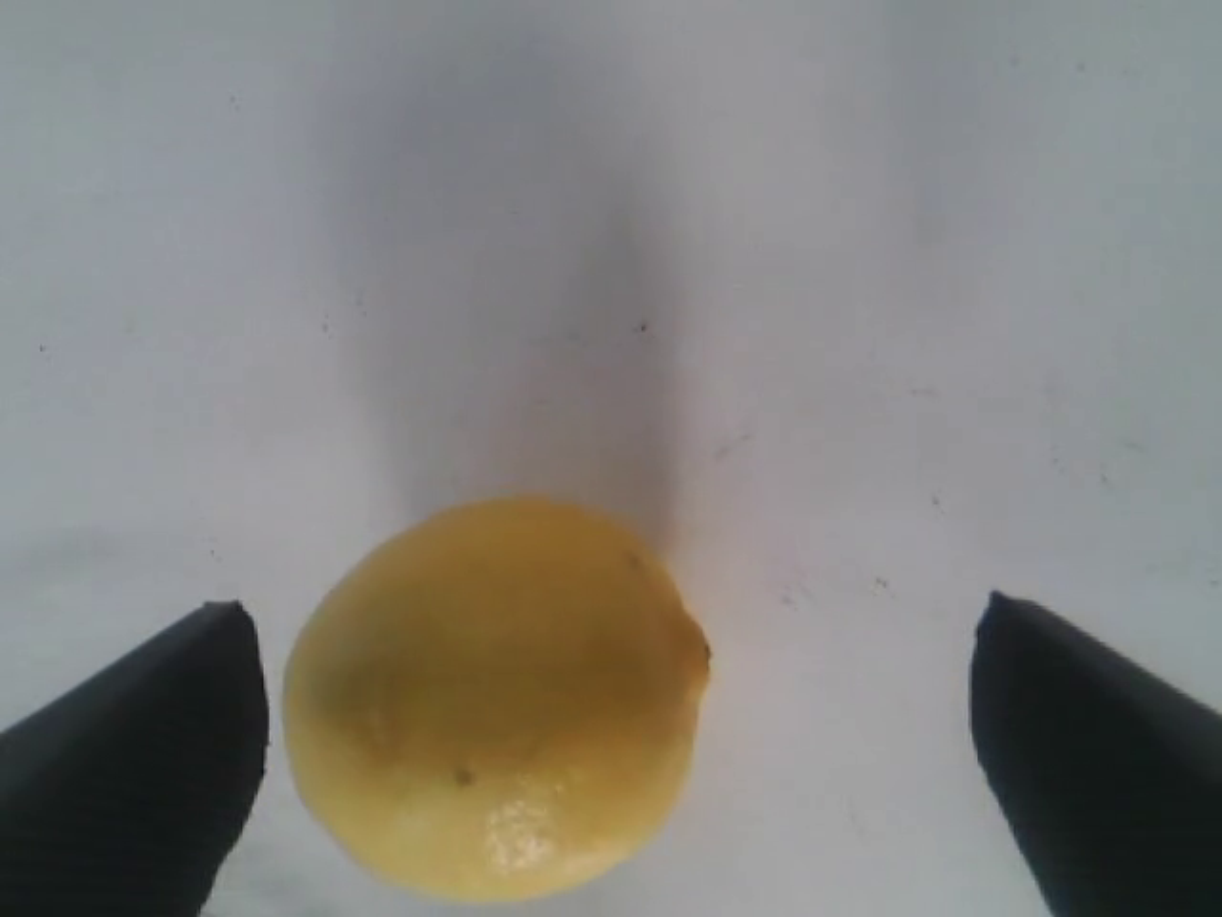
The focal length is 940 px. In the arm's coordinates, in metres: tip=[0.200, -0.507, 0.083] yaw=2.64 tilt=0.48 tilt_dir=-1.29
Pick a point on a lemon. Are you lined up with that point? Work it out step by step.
Lemon: at (493, 698)
Where the gripper would land: (638, 652)
Error right in the picture ≈ -0.015 m
Error up in the picture ≈ -0.004 m
Picture right, in the arm's axes = (cos(yaw), sin(yaw)) = (cos(2.64), sin(2.64)) = (-0.877, 0.481)
Picture up, in the arm's axes = (-sin(yaw), cos(yaw)) = (-0.481, -0.877)
Move = error right · picture right + error up · picture up = -0.015 · (-0.877, 0.481) + (-0.004) · (-0.481, -0.877) = (0.015, -0.004) m
New position = tip + move = (0.200, -0.507) + (0.015, -0.004) = (0.215, -0.511) m
Length of the move = √(0.015² + (-0.004)²) = 0.016 m
Lined up (within 0.02 m)? 0.016 < 0.02, so yes
